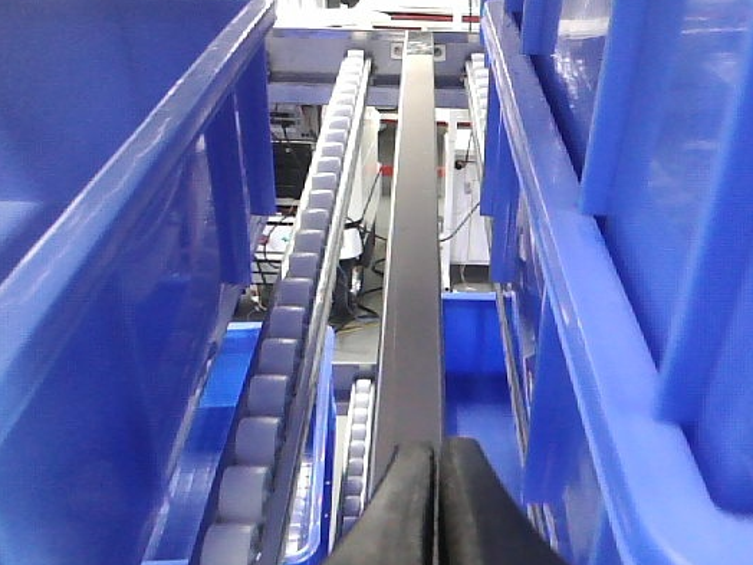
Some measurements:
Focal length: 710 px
required lateral move for the metal rail at pixel (410, 282): Left.
the metal rail at pixel (410, 282) forward offset from the fingertips along the tool axis: 39 cm.
